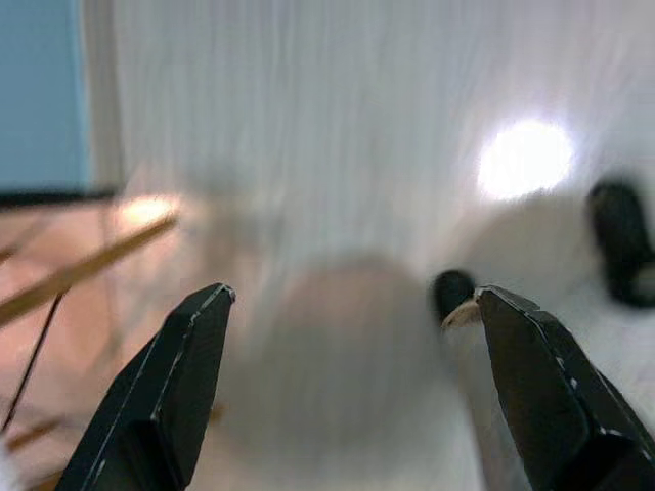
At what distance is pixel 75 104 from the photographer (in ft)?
1.859

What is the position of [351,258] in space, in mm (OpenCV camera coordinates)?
(27, 17, 623)

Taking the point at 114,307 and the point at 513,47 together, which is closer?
the point at 513,47

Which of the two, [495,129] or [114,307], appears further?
[114,307]

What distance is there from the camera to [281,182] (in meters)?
0.626

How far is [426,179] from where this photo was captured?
0.585m

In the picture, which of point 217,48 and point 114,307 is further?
point 114,307

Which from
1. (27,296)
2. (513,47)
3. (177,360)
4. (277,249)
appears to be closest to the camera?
(177,360)

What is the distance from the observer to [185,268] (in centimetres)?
69.0

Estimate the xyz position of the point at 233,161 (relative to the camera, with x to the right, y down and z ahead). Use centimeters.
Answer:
(-15.1, -13.0, 63.5)

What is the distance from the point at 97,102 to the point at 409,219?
47.9 cm

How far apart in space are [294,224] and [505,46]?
373mm

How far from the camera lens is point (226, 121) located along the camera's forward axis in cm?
62.7

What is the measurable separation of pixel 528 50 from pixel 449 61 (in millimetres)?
99

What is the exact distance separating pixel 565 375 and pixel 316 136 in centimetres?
56.7

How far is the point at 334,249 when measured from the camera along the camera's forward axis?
2.056 ft

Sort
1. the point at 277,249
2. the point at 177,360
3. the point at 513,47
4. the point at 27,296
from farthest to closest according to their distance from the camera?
1. the point at 277,249
2. the point at 513,47
3. the point at 27,296
4. the point at 177,360

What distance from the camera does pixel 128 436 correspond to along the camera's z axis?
0.064 meters

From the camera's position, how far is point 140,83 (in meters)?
0.646

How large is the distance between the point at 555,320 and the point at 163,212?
0.678 metres

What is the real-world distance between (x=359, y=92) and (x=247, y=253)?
294 millimetres

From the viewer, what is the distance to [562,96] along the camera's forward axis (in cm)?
53.9

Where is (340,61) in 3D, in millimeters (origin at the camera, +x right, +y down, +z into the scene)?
(9, -258, 582)
